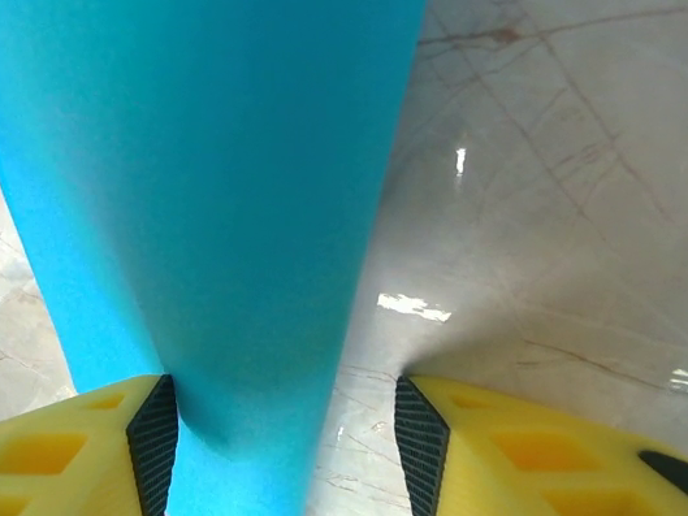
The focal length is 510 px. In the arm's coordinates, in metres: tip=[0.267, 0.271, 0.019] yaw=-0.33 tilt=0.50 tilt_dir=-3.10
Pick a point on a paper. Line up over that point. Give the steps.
Paper: at (195, 154)
Going straight down, the gripper lands at: (300, 376)
Gap right in the image ≈ -0.017 m
Gap up in the image ≈ 0.045 m
Image right, in the arm's axes = (cos(yaw), sin(yaw)) = (cos(-0.33), sin(-0.33)) = (0.946, -0.324)
Image up, in the arm's axes = (-sin(yaw), cos(yaw)) = (0.324, 0.946)
Move = gap right × image right + gap up × image up = -0.017 × (0.946, -0.324) + 0.045 × (0.324, 0.946) = (-0.002, 0.048) m
New position = tip + move = (0.267, 0.271) + (-0.002, 0.048) = (0.265, 0.319) m
Length of the move = √((-0.002)² + 0.048²) = 0.048 m
Lined up before the move (within 0.02 m)? 0.048 ≥ 0.02, so no
